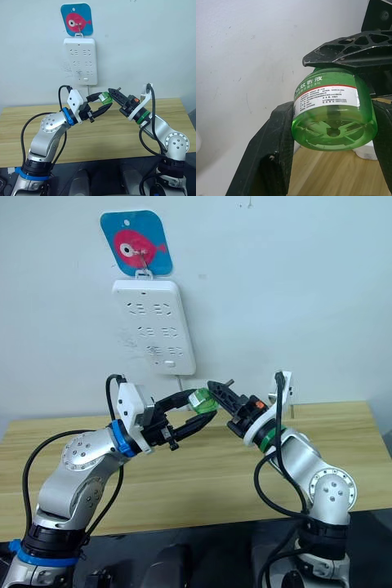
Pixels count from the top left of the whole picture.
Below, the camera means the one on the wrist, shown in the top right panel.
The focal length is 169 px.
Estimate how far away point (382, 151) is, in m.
0.075
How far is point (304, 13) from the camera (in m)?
0.406
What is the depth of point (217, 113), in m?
0.251
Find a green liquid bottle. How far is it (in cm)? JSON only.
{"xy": [332, 115], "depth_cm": 7.1}
